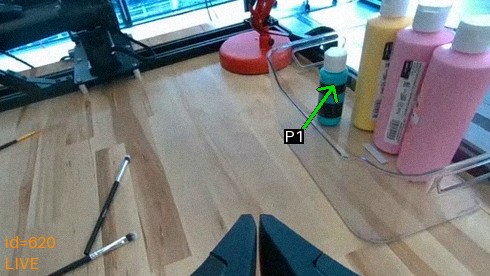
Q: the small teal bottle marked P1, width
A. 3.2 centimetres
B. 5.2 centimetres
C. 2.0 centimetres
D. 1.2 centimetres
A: A. 3.2 centimetres
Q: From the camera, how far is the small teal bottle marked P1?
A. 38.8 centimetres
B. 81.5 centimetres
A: A. 38.8 centimetres
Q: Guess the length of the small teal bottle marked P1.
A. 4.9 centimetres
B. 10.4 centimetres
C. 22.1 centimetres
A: B. 10.4 centimetres
